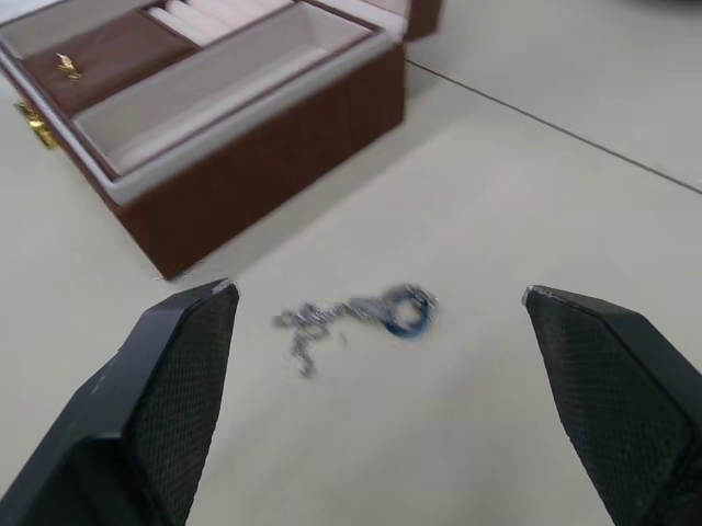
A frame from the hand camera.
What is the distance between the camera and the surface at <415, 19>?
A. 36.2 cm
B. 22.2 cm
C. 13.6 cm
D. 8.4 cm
B.
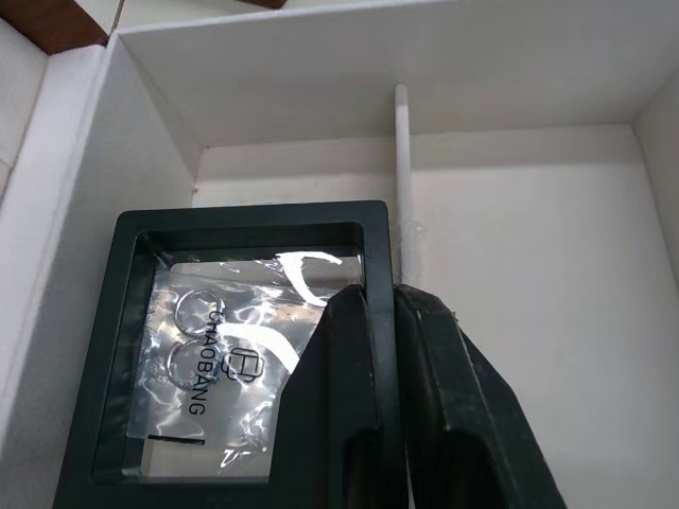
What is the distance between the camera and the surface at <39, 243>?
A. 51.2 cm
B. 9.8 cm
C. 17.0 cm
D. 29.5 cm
B.
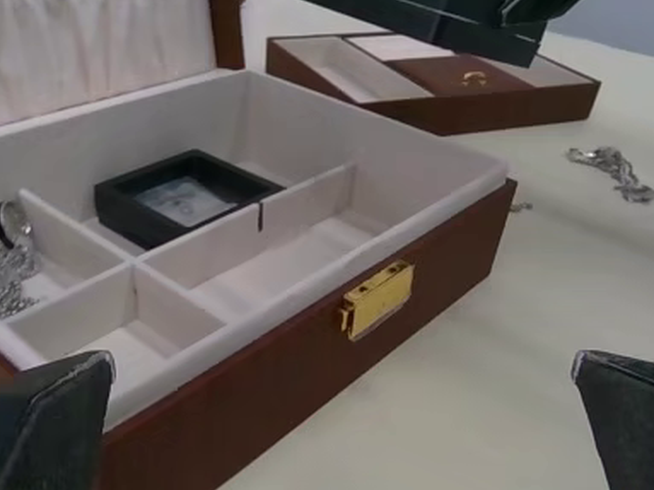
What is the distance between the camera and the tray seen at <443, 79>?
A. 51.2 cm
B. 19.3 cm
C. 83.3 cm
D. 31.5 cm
A.
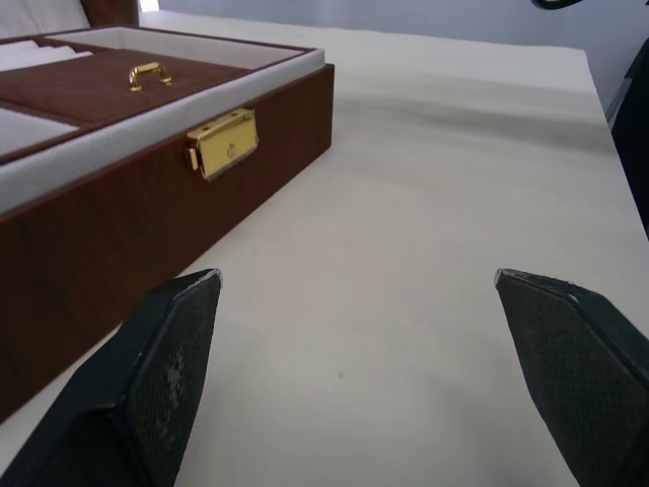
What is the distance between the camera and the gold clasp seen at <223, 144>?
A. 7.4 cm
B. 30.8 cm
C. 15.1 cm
C.
